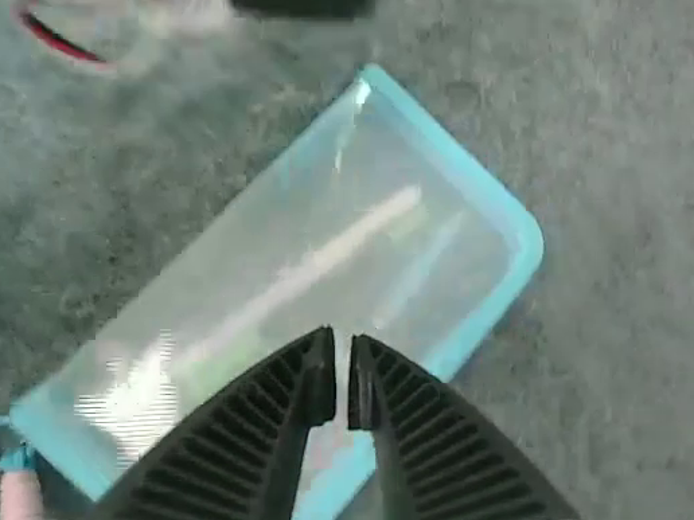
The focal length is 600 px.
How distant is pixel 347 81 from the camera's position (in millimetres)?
300

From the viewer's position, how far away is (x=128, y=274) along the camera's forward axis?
0.278 meters

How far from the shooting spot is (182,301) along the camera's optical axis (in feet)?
0.923

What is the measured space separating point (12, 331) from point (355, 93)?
0.614ft

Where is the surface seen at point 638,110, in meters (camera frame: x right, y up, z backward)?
(0.163, 0.083, -0.329)

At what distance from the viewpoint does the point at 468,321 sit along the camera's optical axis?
303mm

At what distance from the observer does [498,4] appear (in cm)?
31.8

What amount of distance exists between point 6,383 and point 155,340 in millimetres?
61

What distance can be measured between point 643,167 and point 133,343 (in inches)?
10.95

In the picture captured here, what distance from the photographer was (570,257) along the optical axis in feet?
1.037

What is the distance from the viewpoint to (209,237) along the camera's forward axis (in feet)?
0.933

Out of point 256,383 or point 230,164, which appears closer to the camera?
point 256,383

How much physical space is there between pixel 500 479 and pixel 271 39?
0.255 m

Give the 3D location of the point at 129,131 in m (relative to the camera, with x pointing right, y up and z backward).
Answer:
(-0.097, 0.058, -0.281)

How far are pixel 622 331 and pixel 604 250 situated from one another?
4.4 cm

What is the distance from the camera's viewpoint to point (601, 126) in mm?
325

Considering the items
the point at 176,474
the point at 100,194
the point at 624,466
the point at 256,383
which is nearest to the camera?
the point at 176,474

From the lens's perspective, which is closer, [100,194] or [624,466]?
[100,194]

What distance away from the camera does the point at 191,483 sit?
8.8 centimetres

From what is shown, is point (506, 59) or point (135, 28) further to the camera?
point (506, 59)

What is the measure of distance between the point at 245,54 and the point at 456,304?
159mm

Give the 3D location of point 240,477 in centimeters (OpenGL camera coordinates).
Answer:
(-1.6, -3.2, -9.1)

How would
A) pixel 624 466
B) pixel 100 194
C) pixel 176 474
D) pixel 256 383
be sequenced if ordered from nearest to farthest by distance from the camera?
pixel 176 474 → pixel 256 383 → pixel 100 194 → pixel 624 466
